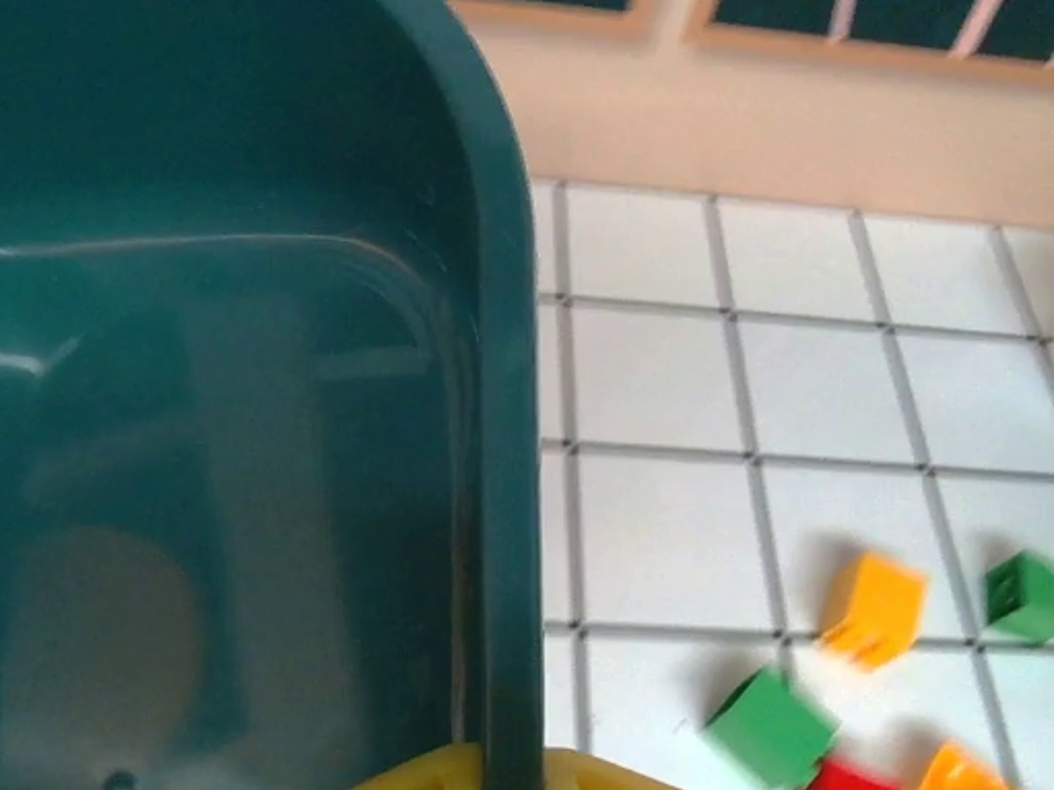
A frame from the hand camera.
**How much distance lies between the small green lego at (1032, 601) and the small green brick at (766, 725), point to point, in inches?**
Around 6.0 inches

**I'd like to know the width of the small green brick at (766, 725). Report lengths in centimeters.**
Around 4.4 centimeters

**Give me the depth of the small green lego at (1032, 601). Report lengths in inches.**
Around 14.9 inches

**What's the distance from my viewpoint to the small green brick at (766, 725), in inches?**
Around 13.3 inches

